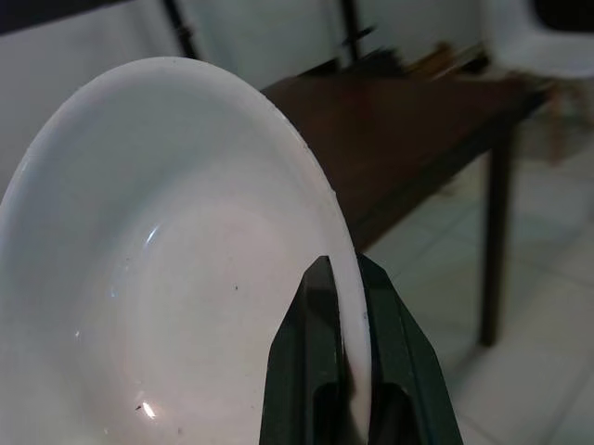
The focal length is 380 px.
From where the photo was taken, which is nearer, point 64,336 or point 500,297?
point 64,336

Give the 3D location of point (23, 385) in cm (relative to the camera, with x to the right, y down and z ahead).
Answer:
(-9.9, 5.9, 13.8)

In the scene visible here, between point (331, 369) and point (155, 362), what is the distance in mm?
96

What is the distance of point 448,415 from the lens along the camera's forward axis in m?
0.062

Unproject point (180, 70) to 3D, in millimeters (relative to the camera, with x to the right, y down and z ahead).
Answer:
(-30, -39, 97)

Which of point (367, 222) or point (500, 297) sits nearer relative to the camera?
point (367, 222)

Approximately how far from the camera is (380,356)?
68mm

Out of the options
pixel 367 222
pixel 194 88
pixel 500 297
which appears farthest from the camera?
pixel 500 297

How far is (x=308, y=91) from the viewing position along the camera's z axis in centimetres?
89.1

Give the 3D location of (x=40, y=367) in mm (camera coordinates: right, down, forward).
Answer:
(-94, 53, 139)

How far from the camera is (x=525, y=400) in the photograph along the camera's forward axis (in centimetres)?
82.8

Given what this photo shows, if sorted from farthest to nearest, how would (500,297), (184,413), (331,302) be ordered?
(500,297) → (184,413) → (331,302)

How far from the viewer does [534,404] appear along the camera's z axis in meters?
0.820

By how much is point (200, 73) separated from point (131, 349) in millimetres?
104

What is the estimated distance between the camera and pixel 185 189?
13.5 cm

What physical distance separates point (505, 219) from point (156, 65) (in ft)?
2.614

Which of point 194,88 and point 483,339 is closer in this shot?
point 194,88

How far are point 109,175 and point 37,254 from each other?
0.042 meters

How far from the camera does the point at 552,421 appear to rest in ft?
2.599

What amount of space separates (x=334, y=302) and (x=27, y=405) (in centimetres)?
12.9

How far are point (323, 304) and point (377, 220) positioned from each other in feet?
1.110

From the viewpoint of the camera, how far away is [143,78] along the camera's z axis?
105mm

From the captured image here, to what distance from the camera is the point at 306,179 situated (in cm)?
7.7
